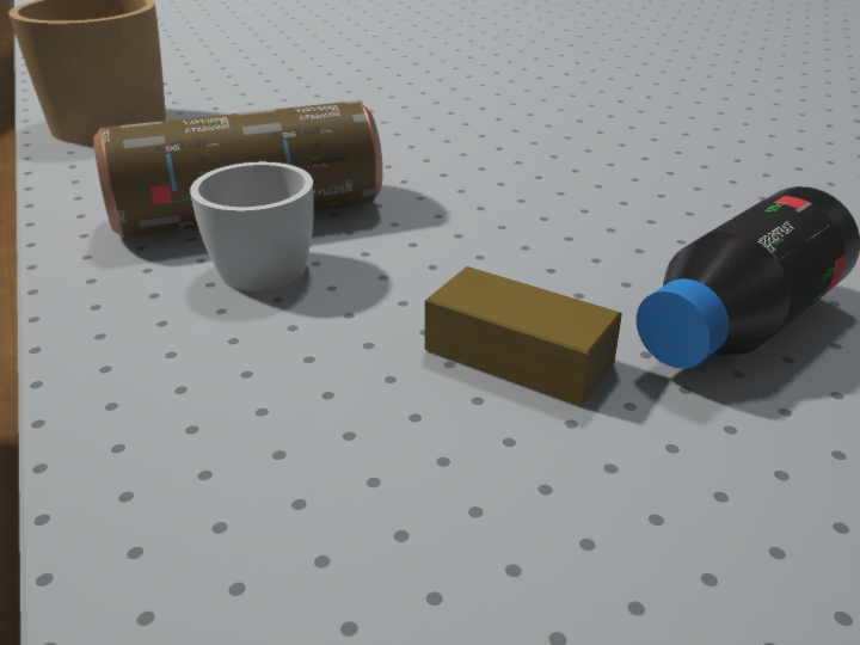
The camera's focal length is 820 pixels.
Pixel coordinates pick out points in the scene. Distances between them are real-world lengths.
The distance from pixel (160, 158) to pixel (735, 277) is 25.6 centimetres.
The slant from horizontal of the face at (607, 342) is 89 deg.
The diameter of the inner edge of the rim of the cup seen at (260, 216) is 4.6 centimetres.
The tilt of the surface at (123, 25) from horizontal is 88 deg.
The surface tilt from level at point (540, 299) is 0 deg.
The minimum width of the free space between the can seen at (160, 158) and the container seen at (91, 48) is 10.4 centimetres.
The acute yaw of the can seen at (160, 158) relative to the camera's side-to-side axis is 19 deg.
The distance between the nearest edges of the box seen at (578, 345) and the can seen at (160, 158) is 10.2 centimetres.
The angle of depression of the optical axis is 33 deg.
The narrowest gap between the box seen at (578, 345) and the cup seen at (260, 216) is 7.3 centimetres.
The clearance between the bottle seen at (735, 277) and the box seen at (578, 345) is 0.5 centimetres.
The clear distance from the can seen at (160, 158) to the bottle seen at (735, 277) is 15.8 centimetres.
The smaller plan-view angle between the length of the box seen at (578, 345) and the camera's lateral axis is 32 deg.
